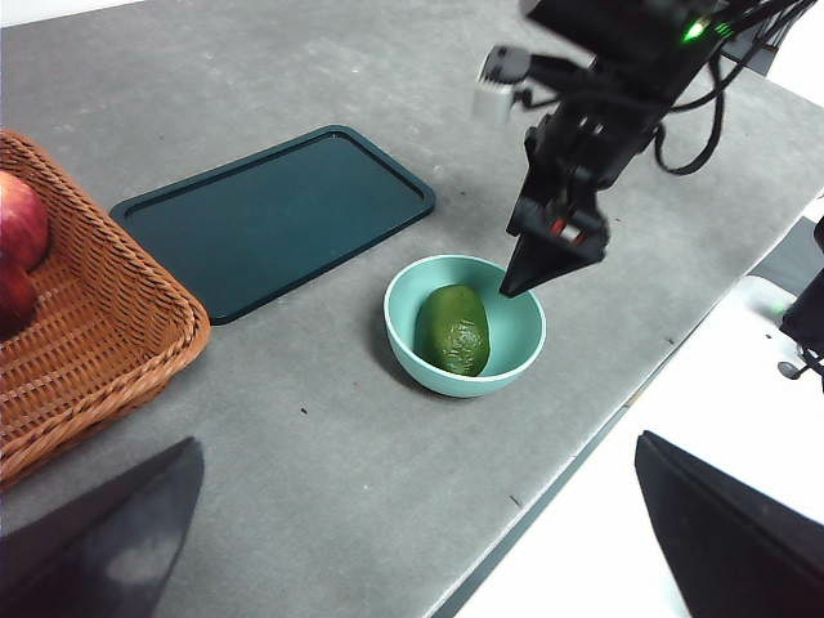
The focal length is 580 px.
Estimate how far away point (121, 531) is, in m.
0.094
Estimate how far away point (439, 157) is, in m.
0.654
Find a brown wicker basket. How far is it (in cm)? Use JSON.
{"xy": [116, 327], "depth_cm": 42.8}
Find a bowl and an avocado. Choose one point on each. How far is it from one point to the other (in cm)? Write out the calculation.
Bowl: pixel (516, 318), depth ~ 46.3 cm
Avocado: pixel (451, 328), depth ~ 43.3 cm
Difference across the image ~ 5.4 cm
Depth difference = 46.3 - 43.3 = 3.0 cm
Distance = sqrt(difference across the image**2 + depth difference**2) = sqrt(5.4**2 + 3.0**2) = 6.2 cm
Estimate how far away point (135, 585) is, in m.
0.099
